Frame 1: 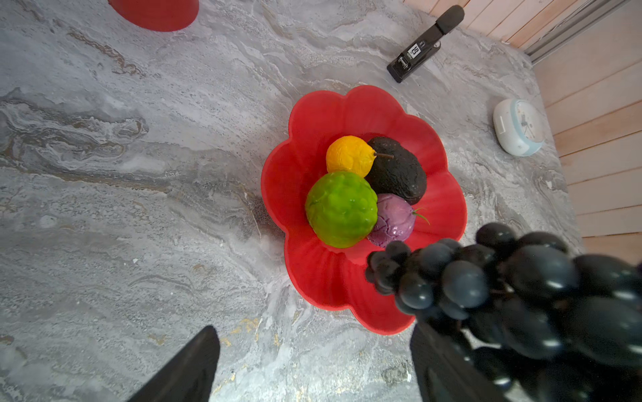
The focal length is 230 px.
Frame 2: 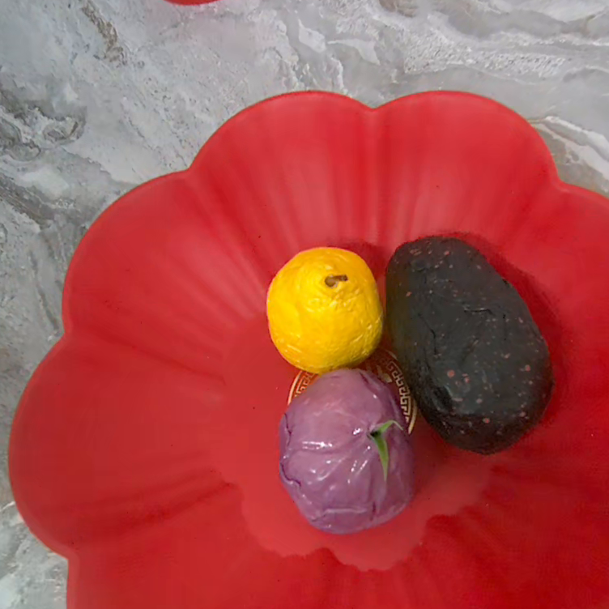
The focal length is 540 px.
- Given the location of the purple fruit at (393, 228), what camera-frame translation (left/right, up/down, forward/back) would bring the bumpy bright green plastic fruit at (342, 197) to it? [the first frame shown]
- 0.059 m right; 0.030 m down; 0.034 m forward
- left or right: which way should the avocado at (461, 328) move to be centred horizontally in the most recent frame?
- Left
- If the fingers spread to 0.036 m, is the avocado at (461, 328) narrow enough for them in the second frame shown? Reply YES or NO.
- NO
